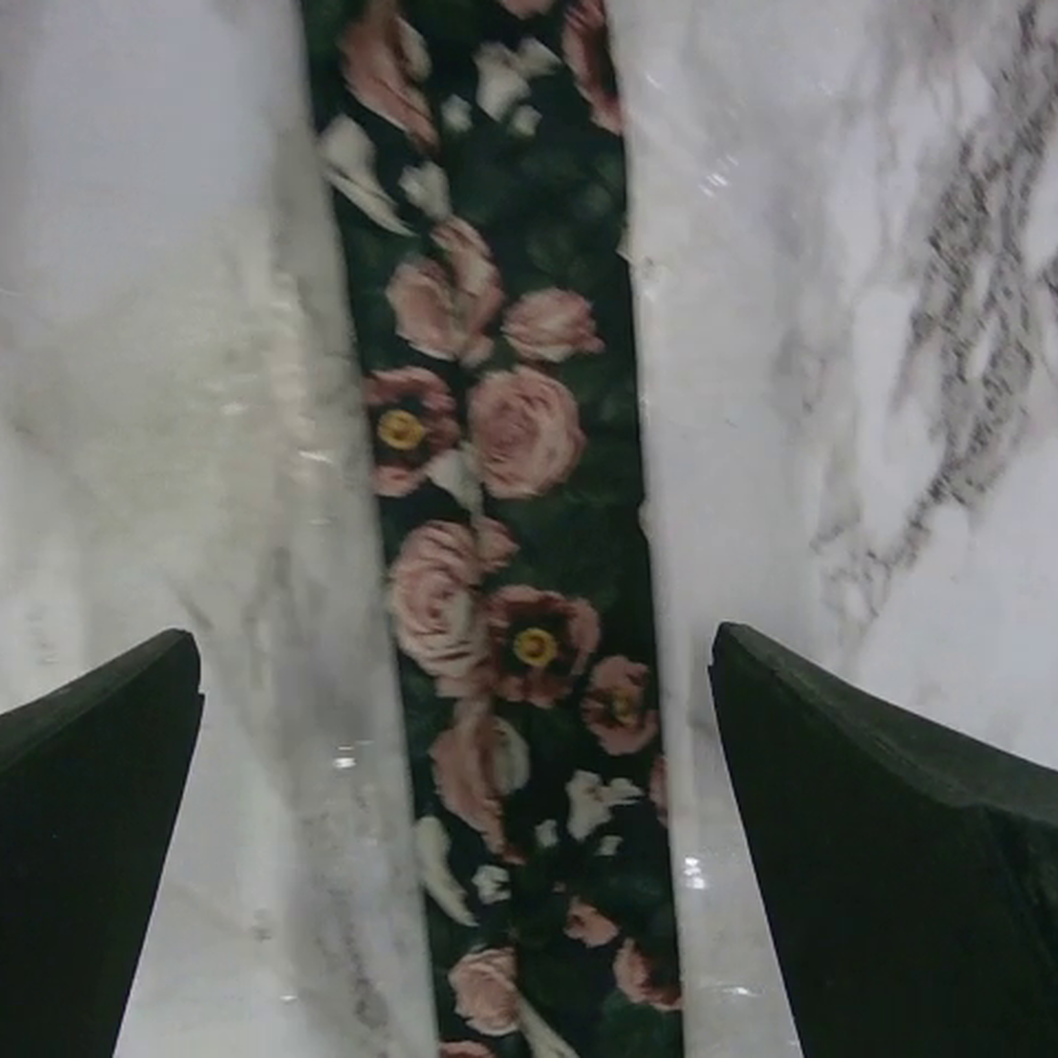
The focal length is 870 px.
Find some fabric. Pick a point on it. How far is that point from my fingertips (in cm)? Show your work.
Where the fingertips would meet: pixel (453, 648), depth ≈ 14.9 cm
Fabric: pixel (470, 120), depth ≈ 15.5 cm
Forward = object depth - fingertip depth = 15.5 - 14.9 = 0.6 cm
Right of the fingertips ≈ 0.3 cm
Down from the fingertips ≈ -9.4 cm
Distance = sqrt(forward^2 + right^2 + down^2) = sqrt(0.6^2 + 0.3^2 + (-9.4)^2) = 9.4 cm
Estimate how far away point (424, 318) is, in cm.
16.0
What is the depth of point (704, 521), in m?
0.166
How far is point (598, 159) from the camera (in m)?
0.152
